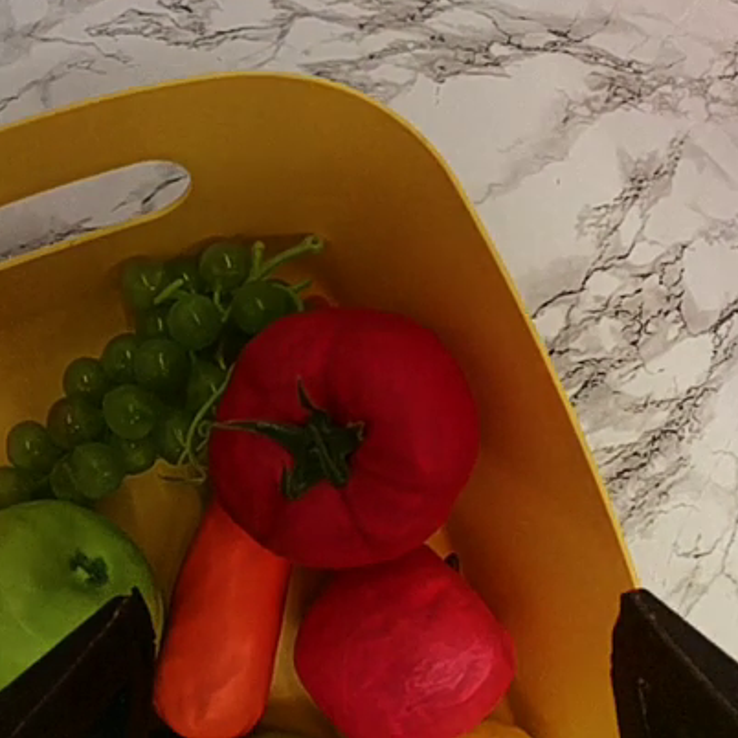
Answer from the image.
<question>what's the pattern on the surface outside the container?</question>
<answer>dark marble veining on white</answer>
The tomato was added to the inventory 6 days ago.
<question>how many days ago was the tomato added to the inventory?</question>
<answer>The tomato was added 6 days ago.</answer>
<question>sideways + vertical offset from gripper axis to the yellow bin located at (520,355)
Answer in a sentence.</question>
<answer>The horizontal and vertical correction to target the yellow bin located at (520,355) is 3.8 cm right and 0.9 cm up.</answer>
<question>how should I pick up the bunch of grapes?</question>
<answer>gently, without squeezing the grapes</answer>
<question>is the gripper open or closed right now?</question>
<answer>open</answer>
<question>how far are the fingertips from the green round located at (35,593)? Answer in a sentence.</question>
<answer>Measured at the fingertips, my distance to the green round located at (35,593) is 10.8 cm.</answer>
